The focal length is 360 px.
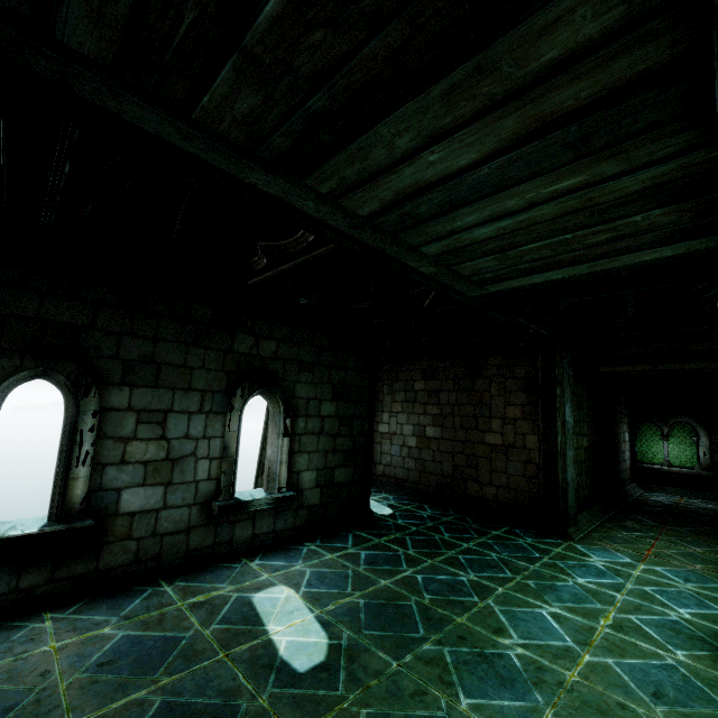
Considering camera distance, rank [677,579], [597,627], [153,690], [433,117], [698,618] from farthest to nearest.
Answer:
[677,579] > [698,618] > [597,627] > [153,690] > [433,117]

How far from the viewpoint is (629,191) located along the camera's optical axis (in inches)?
112

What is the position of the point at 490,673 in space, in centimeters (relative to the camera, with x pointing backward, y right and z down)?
(-359, 132, 315)

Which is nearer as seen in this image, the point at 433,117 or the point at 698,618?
the point at 433,117

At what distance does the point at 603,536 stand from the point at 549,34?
9.60 m

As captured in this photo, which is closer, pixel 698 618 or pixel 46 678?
pixel 46 678

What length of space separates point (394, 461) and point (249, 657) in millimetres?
8506

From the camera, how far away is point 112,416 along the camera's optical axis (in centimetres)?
498

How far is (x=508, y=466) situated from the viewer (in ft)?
30.2

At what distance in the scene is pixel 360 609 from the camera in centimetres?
462

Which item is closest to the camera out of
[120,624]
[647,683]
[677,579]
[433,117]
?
[433,117]

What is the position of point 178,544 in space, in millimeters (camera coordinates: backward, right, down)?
(-5461, -2739, 2824)

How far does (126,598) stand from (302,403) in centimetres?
387

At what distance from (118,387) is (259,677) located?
394 cm

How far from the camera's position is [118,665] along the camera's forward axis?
344cm

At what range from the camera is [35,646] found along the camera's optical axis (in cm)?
364

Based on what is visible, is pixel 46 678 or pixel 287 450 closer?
pixel 46 678

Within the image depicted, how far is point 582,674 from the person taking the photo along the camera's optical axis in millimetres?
3641

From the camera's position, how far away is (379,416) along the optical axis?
12547 mm

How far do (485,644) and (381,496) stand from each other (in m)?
6.89

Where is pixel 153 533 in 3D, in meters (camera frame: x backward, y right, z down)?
(-5.24, -3.00, 2.55)

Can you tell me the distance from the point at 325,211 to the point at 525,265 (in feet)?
8.15

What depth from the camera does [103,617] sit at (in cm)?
418
